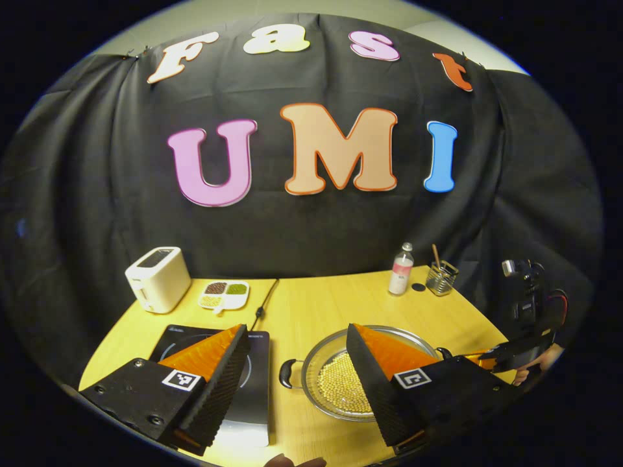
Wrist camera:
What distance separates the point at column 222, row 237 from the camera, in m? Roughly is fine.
About 0.64 metres.
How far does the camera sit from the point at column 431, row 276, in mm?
About 606 millimetres.
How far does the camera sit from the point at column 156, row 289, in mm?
About 433 millimetres.
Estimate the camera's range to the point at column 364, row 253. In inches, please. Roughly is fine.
About 28 inches.
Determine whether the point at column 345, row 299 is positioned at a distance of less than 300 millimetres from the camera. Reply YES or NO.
NO.
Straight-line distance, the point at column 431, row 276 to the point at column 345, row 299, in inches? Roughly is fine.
About 12 inches.
